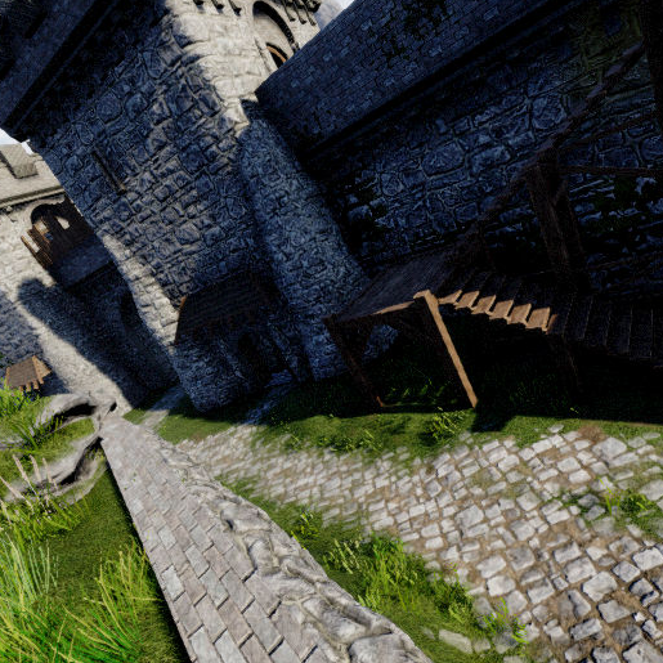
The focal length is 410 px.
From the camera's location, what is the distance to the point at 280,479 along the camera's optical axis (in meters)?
11.9

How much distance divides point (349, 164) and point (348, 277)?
3884 millimetres

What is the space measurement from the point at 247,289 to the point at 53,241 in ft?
51.9

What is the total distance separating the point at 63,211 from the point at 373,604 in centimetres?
2514

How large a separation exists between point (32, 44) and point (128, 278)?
875 centimetres

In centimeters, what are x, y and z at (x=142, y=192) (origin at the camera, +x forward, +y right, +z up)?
(1662, -739, 547)

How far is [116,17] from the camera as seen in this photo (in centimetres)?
1301

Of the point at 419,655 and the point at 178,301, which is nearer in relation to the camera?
the point at 419,655

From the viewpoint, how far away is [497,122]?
36.7 feet

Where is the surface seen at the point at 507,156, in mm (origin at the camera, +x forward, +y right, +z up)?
(11464, 5012, 4961)

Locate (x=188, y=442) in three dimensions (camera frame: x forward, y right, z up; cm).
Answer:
(1820, -617, -481)

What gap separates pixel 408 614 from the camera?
5.70 m

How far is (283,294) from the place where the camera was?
1582cm

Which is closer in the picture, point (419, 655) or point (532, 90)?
point (419, 655)

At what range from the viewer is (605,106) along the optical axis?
9702 mm

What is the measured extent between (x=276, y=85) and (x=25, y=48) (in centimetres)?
898

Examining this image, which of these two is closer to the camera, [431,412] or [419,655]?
[419,655]

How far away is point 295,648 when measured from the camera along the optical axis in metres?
1.99

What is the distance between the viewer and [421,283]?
1053cm

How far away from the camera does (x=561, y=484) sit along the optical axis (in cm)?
696

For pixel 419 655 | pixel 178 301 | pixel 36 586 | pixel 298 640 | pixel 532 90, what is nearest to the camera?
pixel 298 640

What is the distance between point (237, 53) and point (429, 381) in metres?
12.6

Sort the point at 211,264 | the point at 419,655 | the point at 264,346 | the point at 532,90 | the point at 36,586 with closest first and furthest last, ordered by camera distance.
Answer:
the point at 419,655 < the point at 36,586 < the point at 532,90 < the point at 211,264 < the point at 264,346
